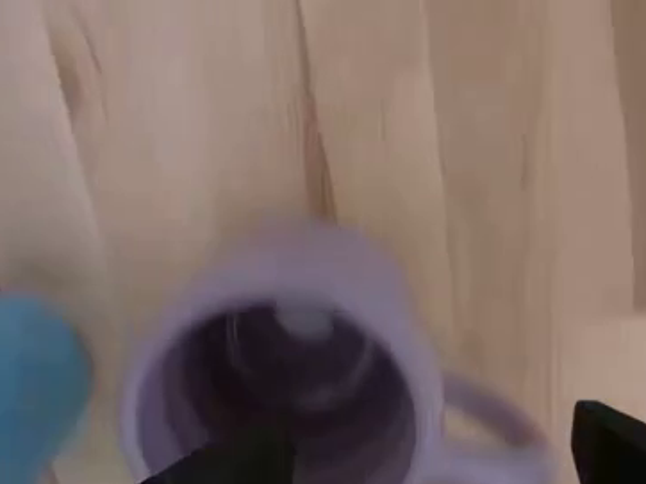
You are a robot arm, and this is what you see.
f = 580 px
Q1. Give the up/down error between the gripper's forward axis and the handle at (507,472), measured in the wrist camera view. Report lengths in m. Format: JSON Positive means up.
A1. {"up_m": -0.042}

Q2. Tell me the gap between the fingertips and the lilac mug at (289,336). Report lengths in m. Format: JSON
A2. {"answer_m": 0.144}

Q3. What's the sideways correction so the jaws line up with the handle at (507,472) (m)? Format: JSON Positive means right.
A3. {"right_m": 0.024}

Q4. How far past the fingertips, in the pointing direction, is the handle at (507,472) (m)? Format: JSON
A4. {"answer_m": 0.044}

